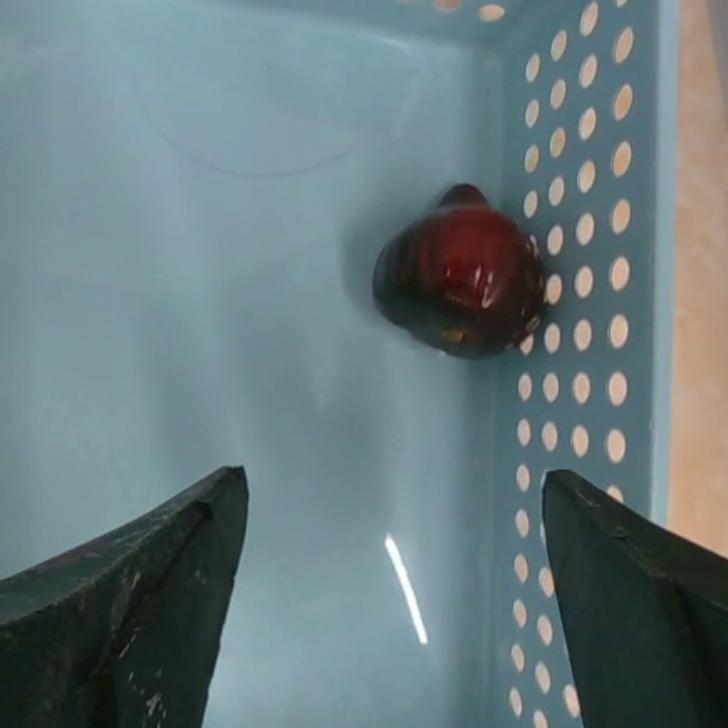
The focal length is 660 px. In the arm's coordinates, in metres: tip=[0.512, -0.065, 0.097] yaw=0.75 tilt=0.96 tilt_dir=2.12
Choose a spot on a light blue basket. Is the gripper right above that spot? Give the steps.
Light blue basket: at (126, 274)
Going straight down, the gripper lands at: (339, 466)
Error right in the picture: about -0.066 m
Error up in the picture: about 0.059 m
Picture right, in the arm's axes = (cos(yaw), sin(yaw)) = (cos(0.75), sin(0.75)) = (0.732, 0.682)
Picture up, in the arm's axes = (-sin(yaw), cos(yaw)) = (-0.682, 0.732)
Move = error right * picture right + error up * picture up = -0.066 * (0.732, 0.682) + 0.059 * (-0.682, 0.732) = (-0.089, -0.002) m
New position = tip + move = (0.512, -0.065) + (-0.089, -0.002) = (0.423, -0.067) m
Distance to move = sqrt((-0.089)^2 + (-0.002)^2) = 0.089 m
Lined up (within 0.02 m)? 0.089 >= 0.02, so no
